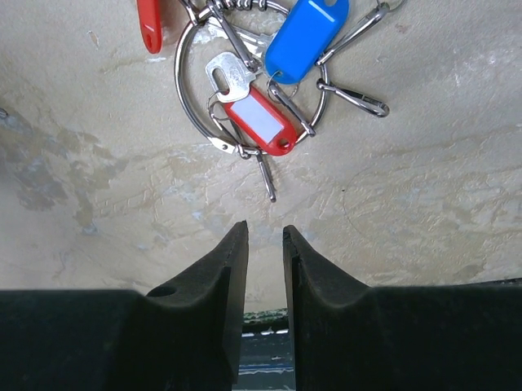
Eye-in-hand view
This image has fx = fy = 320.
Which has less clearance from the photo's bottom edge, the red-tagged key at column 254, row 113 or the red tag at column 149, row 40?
The red-tagged key
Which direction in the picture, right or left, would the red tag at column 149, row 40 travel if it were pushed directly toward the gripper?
Right
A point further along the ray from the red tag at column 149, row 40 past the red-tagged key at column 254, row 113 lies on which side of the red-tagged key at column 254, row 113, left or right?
Right
